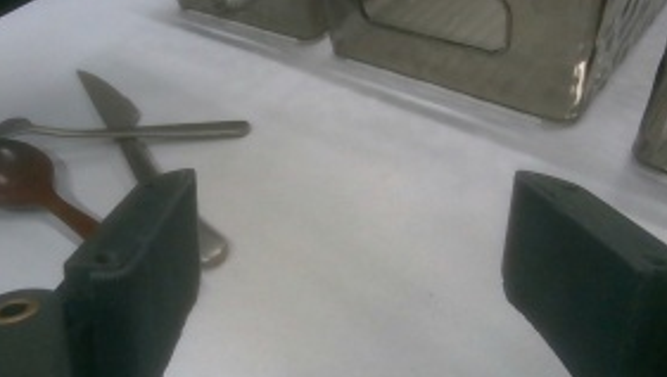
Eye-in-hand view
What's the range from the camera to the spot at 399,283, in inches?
8.1in
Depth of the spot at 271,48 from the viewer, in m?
0.340m
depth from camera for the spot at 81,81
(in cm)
35.4cm
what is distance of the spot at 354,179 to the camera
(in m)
0.248m
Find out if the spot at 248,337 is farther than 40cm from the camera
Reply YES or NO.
NO
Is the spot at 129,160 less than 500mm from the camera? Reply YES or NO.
YES
